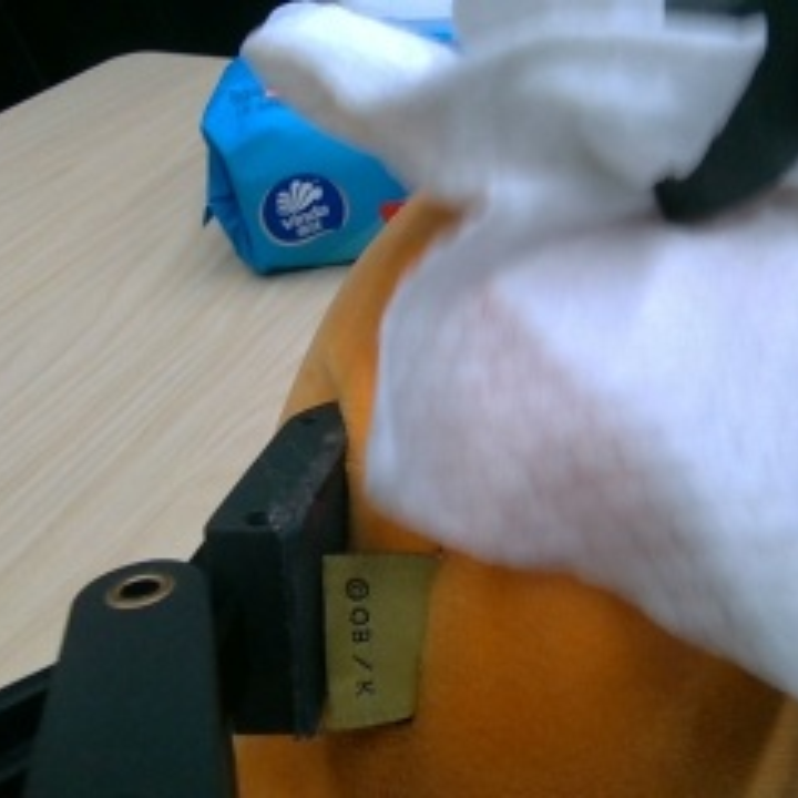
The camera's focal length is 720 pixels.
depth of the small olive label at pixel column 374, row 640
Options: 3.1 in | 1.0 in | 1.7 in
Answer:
3.1 in
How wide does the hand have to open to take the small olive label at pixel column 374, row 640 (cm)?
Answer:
1.0 cm
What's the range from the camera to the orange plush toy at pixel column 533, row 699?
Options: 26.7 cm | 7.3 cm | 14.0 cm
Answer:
7.3 cm
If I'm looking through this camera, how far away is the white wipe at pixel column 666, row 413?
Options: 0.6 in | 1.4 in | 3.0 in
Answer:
3.0 in
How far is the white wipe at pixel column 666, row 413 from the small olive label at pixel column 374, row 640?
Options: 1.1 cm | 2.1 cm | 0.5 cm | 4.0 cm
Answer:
4.0 cm
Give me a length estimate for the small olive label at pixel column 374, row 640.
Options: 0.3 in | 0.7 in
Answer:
0.7 in
